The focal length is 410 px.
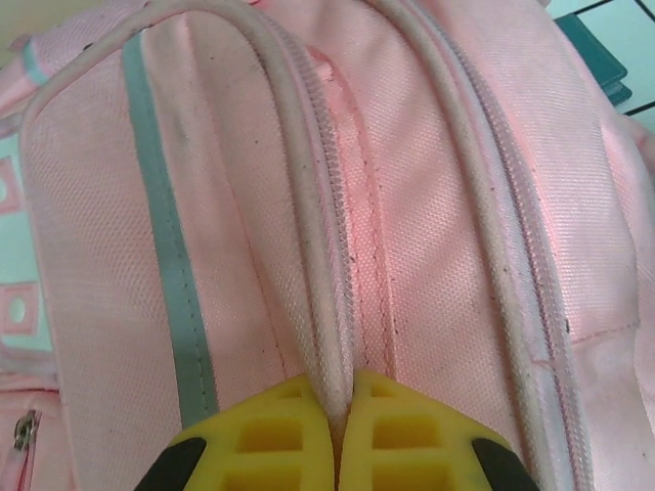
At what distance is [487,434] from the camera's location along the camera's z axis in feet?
0.21

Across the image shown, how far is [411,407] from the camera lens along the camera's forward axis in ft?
0.24

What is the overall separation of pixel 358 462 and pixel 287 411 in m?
0.02

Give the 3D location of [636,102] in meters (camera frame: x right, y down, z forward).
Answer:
(0.227, -0.106, 0.293)

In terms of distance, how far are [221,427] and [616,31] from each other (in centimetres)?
40.3

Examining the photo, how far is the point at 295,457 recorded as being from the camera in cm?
5.9

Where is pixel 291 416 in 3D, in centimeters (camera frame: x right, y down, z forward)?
(-0.6, 3.0, 7.1)

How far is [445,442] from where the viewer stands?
63 millimetres

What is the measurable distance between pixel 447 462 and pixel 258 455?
0.091ft

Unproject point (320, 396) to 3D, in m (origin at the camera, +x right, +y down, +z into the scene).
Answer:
(-0.001, 0.028, 0.076)

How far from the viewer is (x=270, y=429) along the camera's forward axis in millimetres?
71

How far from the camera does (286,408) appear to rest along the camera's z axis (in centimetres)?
7.4

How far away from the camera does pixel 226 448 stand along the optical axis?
0.06 m

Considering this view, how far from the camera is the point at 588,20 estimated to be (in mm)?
323

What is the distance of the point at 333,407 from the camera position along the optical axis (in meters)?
0.07
